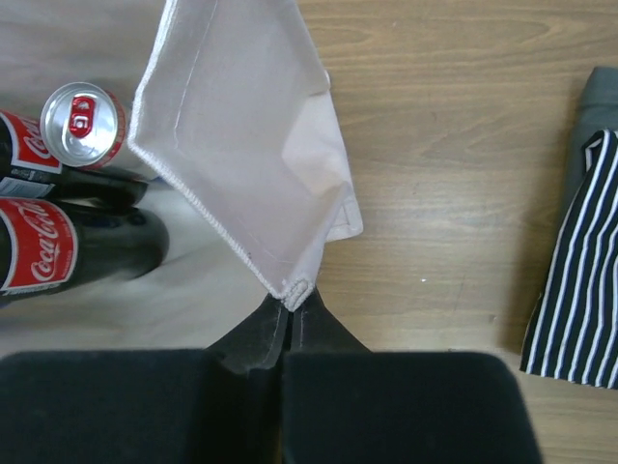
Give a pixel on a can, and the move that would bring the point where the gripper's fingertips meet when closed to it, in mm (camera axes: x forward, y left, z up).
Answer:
(84, 121), offset (79, 132, 88)

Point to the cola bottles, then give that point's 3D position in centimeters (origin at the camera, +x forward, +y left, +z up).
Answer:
(39, 242), at (21.2, 15.4, -0.5)

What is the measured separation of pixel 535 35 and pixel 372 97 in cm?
14.7

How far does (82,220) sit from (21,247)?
0.055m

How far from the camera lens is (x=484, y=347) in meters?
0.331

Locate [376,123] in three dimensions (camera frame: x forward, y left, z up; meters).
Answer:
(0.339, -0.058, 0.099)

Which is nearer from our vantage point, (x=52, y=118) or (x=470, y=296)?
(x=52, y=118)

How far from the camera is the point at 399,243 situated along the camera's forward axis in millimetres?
338

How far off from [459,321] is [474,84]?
20.8 cm

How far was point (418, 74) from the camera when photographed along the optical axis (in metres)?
0.334

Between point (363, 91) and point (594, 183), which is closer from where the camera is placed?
point (594, 183)

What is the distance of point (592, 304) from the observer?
27.8 centimetres

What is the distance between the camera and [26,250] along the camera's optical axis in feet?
0.672

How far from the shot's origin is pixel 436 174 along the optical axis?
1.094 ft

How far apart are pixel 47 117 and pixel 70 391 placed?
0.843 feet

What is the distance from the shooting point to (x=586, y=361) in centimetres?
28.2

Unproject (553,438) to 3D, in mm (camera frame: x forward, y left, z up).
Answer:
(324, -210, -177)

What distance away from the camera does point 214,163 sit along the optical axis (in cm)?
12.2
